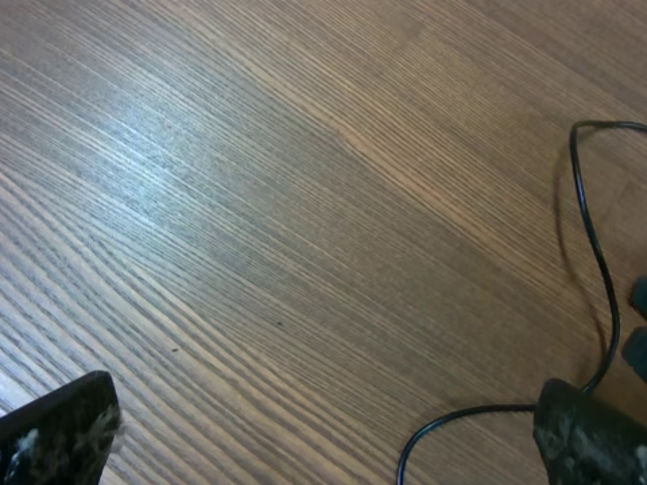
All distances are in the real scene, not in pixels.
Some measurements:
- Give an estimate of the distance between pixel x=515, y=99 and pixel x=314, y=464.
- 24.7 centimetres
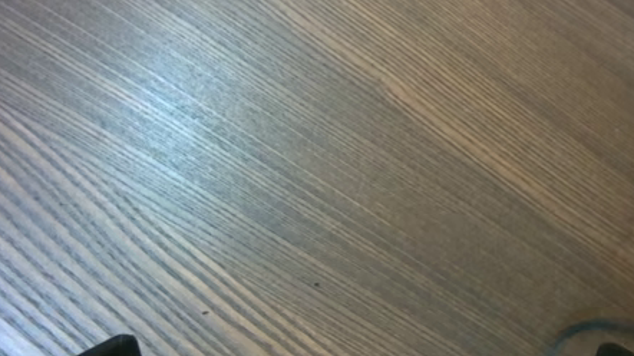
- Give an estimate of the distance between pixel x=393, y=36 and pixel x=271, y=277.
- 14.8 centimetres
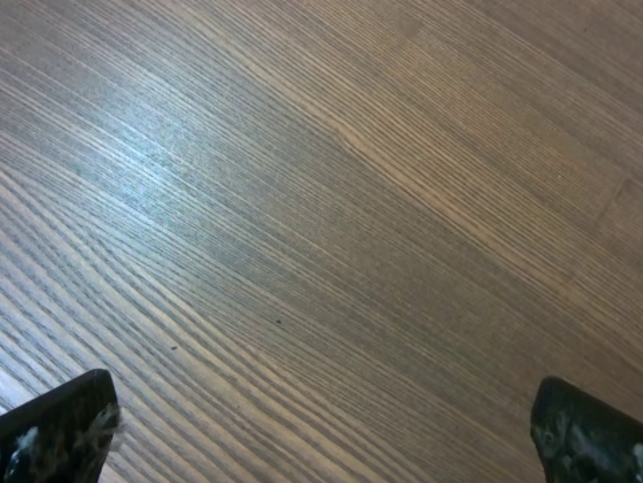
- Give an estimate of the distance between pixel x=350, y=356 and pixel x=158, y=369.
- 9.9 centimetres
